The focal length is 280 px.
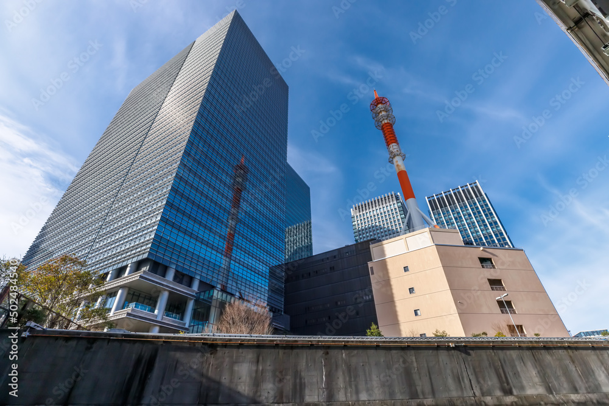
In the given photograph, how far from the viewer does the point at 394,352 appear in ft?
53.2

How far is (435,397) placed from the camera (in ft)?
49.9

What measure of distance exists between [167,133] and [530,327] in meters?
85.4

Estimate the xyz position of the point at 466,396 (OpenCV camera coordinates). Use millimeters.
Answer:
(9153, 10922, 15578)

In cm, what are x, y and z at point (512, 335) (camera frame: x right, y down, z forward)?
(2758, 1760, 3662)

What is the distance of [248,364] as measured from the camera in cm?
1433

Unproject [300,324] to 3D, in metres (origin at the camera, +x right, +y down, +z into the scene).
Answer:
(-1.06, 32.33, 73.69)

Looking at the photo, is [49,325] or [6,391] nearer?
[6,391]

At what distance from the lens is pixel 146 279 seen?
47.2 metres

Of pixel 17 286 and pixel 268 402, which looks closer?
pixel 268 402

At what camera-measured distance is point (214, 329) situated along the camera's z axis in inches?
1970

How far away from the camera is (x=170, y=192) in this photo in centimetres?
5731

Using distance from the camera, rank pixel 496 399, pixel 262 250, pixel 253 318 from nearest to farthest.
pixel 496 399
pixel 253 318
pixel 262 250

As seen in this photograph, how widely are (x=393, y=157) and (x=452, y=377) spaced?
55.4 metres

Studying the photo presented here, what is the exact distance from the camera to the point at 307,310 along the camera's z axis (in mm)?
74125

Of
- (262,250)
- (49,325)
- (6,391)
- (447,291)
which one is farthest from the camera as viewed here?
(262,250)

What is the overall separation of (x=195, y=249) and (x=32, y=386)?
1867 inches

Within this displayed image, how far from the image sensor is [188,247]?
56125 mm

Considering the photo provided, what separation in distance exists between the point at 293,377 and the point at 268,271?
64127 mm

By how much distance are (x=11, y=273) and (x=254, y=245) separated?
2034 inches

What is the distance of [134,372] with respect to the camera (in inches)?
507

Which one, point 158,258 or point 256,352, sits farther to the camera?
point 158,258

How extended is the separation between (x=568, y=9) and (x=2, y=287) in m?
46.7
